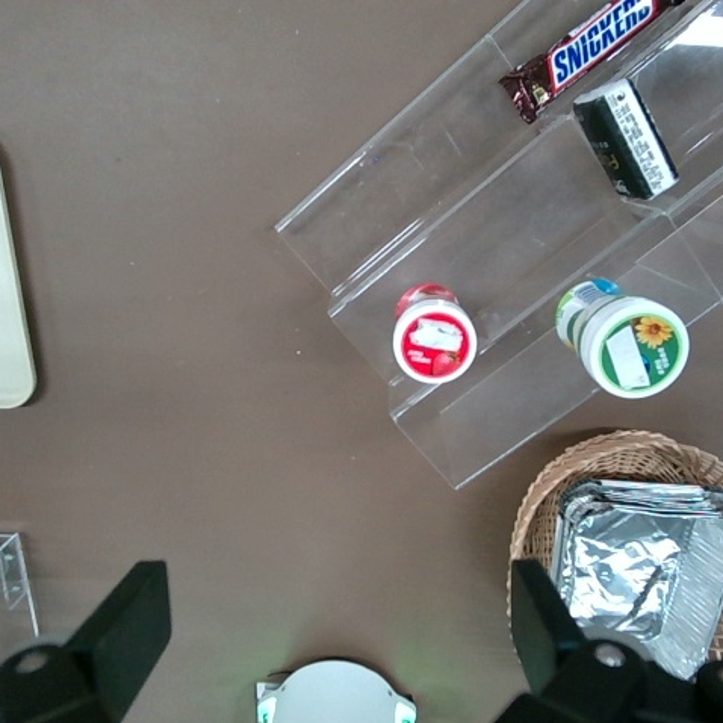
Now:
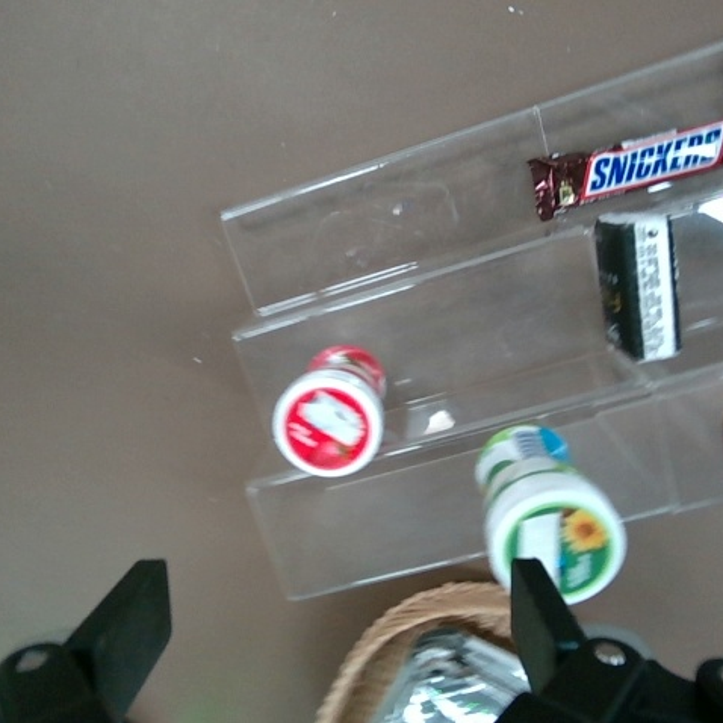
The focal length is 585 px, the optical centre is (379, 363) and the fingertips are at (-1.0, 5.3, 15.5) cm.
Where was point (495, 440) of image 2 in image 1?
[562, 304]
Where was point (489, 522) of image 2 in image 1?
[582, 356]
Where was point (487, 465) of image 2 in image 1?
[563, 323]
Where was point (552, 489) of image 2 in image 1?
[618, 310]
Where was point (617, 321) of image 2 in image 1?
[620, 176]
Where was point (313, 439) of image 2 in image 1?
[429, 357]
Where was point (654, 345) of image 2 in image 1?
[656, 181]
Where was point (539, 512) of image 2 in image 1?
[615, 330]
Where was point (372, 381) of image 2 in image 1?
[451, 300]
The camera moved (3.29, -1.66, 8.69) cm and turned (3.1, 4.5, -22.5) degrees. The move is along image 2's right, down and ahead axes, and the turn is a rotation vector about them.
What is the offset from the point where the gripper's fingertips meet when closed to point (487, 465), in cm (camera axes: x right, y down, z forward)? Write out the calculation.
In image 1: (563, 323)
Lens distortion: small
Corrected for the turn = (563, 323) rotated by (-3.1, -4.5, 22.5) degrees = (510, 418)
Parallax in y = 418 - 465 = -47 px
Pixels from centre = 418 - 363 = 55 px
Depth = (focal length * move down - pixels from centre * move ahead) / parallax = (585 * (-1.66) - 55 * 8.69) / (-47) = (-971.1 - 477.95) / (-47) = -1449.05 / (-47) = 30.8 cm
Right of the camera = (x - centre x) * depth / focal length = (487 - 379) * 30.8 / 585 = 5.7 cm
Down from the camera = (y - centre y) * depth / focal length = (465 - 363) * 30.8 / 585 = 5.4 cm
Offset = (right, down, depth) - fingertips = (5.7, 5.4, 30.8) - (-1.0, 5.3, 15.5) = (6.7, 0.1, 15.3) cm
Between the fingers? no
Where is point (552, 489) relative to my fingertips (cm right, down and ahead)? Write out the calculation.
In image 1: (618, 310)
Lens distortion: small
Corrected for the turn = (618, 310) rotated by (-3.1, -4.5, 22.5) degrees = (563, 426)
Parallax in y = 426 - 489 = -63 px
Pixels from centre = 426 - 363 = 63 px
Depth = (focal length * move down - pixels from centre * move ahead) / parallax = (585 * (-1.66) - 63 * 8.69) / (-63) = (-971.1 - 547.47) / (-63) = -1518.57 / (-63) = 24.1 cm
Right of the camera = (x - centre x) * depth / focal length = (552 - 379) * 24.1 / 585 = 7.1 cm
Down from the camera = (y - centre y) * depth / focal length = (489 - 363) * 24.1 / 585 = 5.2 cm
Offset = (right, down, depth) - fingertips = (7.1, 5.2, 24.1) - (-1.0, 5.3, 15.5) = (8.1, -0.1, 8.6) cm
Between the fingers? no
